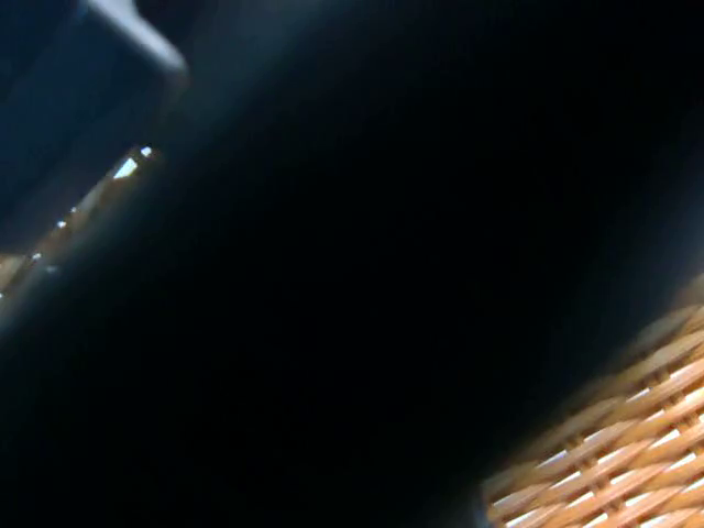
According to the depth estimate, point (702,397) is 25.2 centimetres from the camera.
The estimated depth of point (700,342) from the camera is 25.4 centimetres.
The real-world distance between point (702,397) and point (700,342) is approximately 2.0 centimetres.
